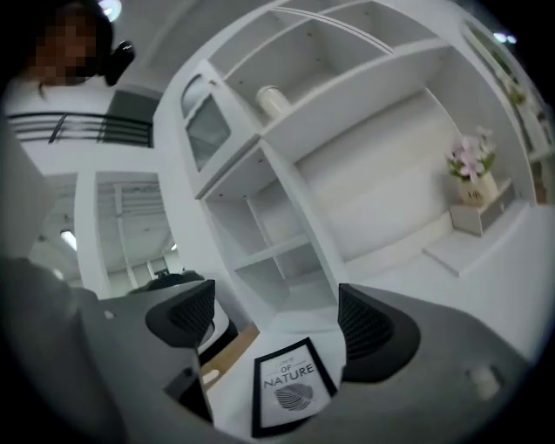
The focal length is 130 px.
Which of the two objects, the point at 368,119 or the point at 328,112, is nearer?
the point at 328,112

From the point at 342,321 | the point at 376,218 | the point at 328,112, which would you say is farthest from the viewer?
the point at 376,218

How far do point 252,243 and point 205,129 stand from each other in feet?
1.41

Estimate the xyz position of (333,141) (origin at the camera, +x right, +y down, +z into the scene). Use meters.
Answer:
(0.205, -0.293, 0.416)

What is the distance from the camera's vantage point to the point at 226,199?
1.499ft

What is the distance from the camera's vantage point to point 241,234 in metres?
0.46

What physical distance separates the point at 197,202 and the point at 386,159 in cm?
107.0

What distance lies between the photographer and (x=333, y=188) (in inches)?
17.61

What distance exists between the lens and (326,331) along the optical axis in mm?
266

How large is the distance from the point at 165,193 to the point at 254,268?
1440 mm

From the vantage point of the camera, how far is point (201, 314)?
6.3 centimetres

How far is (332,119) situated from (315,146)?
0.12 metres

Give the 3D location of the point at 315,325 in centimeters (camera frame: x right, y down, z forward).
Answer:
(10.4, 28.0, 29.5)

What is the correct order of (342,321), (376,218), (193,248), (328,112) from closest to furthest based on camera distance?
1. (342,321)
2. (328,112)
3. (376,218)
4. (193,248)

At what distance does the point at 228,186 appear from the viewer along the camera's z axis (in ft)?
1.25

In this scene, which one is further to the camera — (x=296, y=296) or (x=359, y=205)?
(x=296, y=296)

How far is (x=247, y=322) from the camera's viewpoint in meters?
0.78

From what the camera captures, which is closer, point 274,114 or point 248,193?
point 274,114

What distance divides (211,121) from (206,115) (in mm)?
47

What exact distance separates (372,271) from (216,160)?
2.001ft

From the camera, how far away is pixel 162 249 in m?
3.76

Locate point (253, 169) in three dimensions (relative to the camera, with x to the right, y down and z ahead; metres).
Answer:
(-0.070, -0.151, 0.360)

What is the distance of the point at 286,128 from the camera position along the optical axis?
0.27 m
